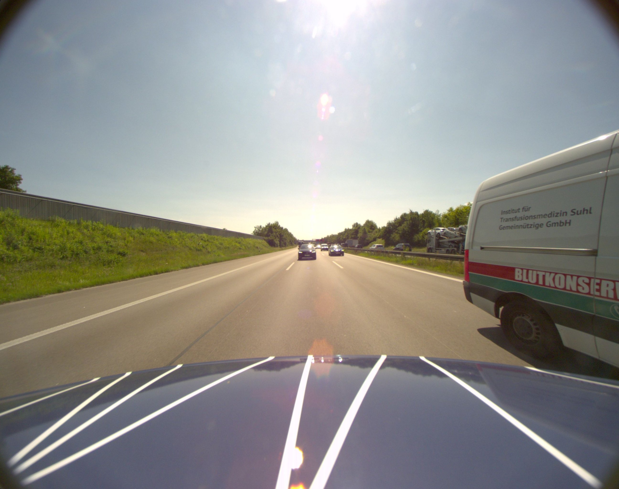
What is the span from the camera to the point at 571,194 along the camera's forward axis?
2.39m

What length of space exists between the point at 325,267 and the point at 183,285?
879 centimetres

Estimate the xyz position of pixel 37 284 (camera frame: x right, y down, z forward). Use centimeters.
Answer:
(-1275, 175, 1015)

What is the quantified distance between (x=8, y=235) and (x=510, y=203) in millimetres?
21376

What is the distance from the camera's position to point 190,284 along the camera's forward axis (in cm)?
1023

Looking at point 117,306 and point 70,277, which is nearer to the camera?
point 117,306

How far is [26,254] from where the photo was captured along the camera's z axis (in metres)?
11.6

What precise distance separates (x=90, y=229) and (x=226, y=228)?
104ft

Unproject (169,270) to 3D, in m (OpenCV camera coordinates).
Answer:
(-9.85, 1.66, 15.13)

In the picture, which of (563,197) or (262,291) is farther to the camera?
(262,291)

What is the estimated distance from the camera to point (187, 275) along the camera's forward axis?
13.5 meters

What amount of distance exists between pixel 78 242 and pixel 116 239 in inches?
151

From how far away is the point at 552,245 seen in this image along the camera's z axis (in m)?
2.84

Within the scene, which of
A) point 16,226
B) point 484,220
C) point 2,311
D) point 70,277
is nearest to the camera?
point 484,220

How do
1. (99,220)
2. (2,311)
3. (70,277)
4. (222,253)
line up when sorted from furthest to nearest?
(222,253), (99,220), (70,277), (2,311)

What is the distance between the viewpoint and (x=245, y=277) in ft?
39.3

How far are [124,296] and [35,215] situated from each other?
1410cm

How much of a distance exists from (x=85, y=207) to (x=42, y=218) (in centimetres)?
327

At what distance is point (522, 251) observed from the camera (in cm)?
285

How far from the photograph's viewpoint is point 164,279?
1238 cm

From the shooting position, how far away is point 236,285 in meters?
9.64

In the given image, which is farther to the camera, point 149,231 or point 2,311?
point 149,231

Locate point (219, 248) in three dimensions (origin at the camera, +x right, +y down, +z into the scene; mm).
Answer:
(-14617, 242, 34657)
